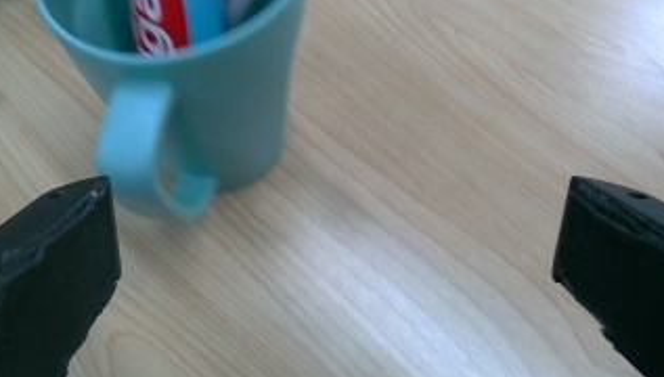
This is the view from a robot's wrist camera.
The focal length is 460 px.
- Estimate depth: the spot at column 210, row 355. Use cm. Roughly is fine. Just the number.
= 18
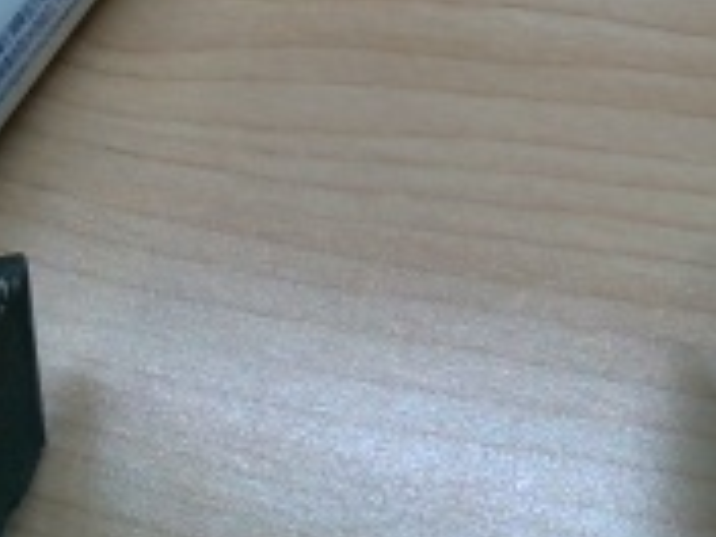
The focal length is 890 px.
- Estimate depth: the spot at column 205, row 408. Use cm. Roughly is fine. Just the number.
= 11
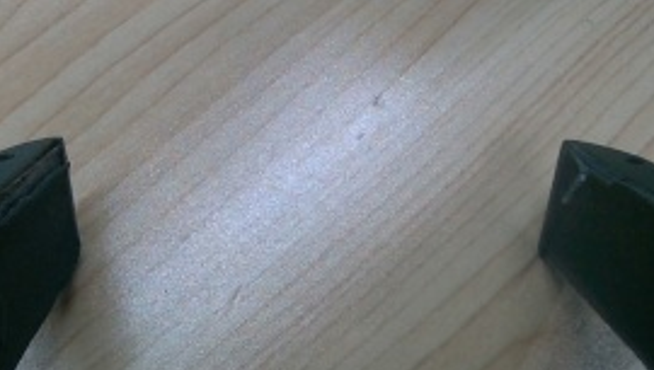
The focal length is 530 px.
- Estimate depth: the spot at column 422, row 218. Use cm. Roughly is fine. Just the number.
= 11
